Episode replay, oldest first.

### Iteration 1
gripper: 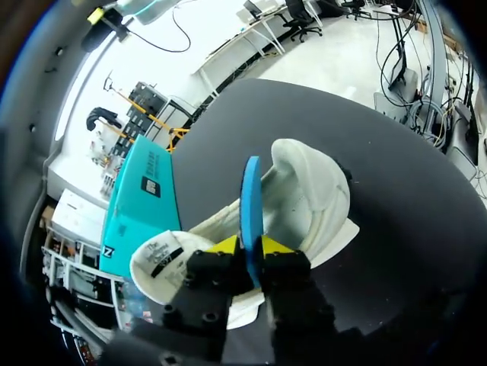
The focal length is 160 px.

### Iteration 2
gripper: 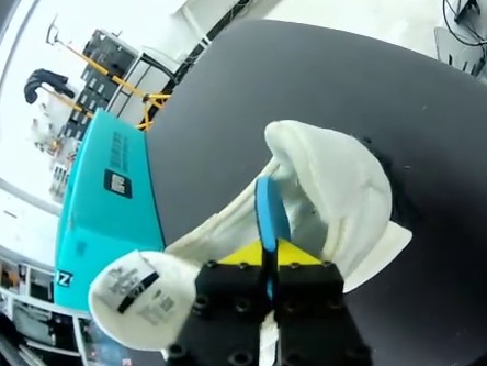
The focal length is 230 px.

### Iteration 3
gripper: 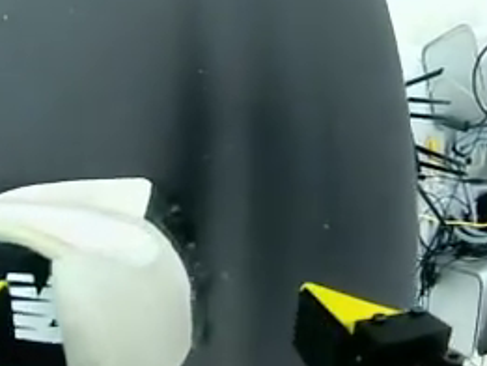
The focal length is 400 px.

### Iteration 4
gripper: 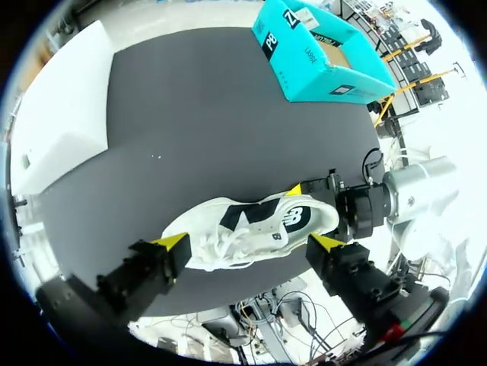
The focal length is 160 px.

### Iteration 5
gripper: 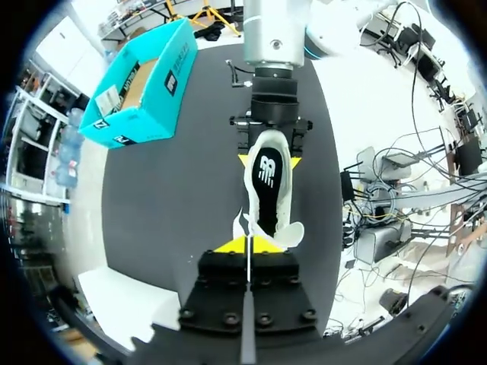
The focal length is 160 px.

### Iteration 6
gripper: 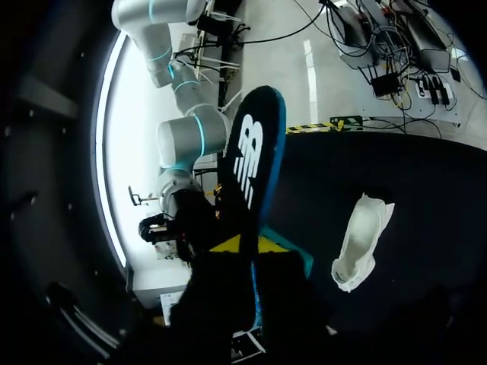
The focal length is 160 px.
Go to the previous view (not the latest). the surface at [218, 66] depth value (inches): 16.3
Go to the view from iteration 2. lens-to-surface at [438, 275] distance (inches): 4.3
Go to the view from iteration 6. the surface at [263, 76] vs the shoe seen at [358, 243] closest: shoe seen at [358, 243]
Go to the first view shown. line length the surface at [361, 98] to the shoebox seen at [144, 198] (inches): 60.9
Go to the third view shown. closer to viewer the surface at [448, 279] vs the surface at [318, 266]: surface at [318, 266]
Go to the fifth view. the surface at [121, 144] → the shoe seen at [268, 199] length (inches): 17.9
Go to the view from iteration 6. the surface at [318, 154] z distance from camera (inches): 17.7
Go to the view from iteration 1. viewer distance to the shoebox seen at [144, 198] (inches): 11.9
